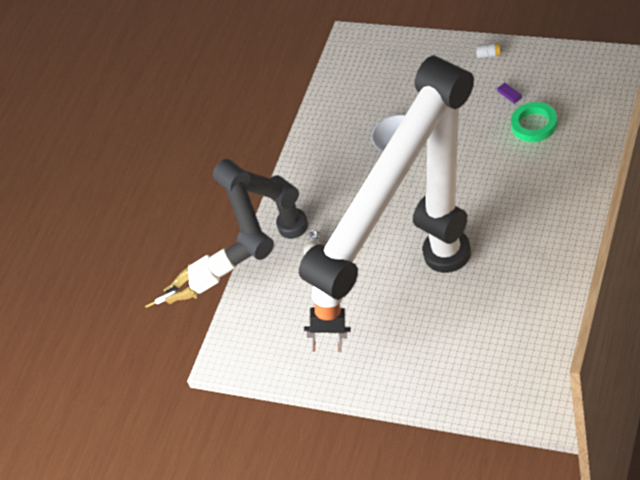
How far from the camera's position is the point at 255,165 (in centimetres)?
472.3

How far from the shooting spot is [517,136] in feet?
11.877

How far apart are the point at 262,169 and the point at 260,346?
140.1 centimetres

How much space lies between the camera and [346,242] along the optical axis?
9.977ft

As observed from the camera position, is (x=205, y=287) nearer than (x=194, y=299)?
Yes

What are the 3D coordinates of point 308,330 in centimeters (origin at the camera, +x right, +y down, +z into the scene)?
(-2.5, 19.6, 317.0)

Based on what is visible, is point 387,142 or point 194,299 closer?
point 387,142

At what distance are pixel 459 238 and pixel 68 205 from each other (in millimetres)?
1775

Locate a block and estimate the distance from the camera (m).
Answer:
(509, 93), 3.701 m

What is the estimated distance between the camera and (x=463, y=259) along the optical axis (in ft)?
11.132

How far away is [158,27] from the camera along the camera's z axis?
5220 millimetres

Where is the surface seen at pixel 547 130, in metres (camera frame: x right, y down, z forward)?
(0.558, -0.269, 3.589)

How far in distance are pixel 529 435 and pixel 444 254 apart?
499mm

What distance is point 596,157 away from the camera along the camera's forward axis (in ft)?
11.610

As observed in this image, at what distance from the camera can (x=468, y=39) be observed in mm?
3866

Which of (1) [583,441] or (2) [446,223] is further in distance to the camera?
(2) [446,223]

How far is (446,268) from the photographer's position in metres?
3.395

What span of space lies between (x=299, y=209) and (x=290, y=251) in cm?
10.9
